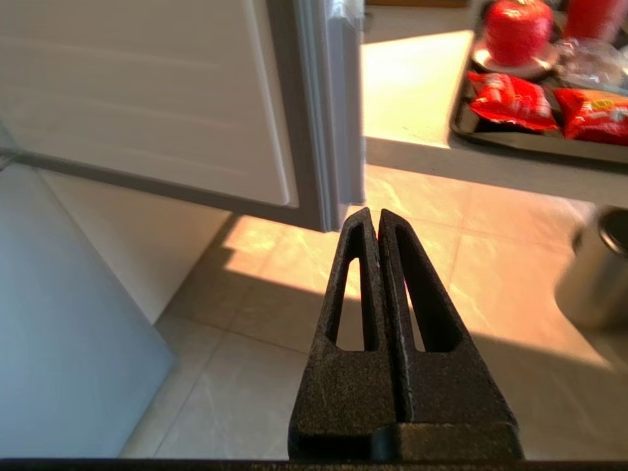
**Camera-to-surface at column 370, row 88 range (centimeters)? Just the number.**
55.7

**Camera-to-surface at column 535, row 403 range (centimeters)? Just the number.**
113.1

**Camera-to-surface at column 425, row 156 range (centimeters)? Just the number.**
46.7

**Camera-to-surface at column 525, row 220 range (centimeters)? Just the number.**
154.9

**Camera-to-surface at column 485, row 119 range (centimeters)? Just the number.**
43.5

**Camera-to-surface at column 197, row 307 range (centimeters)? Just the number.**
141.8

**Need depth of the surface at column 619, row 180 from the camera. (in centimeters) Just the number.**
38.2

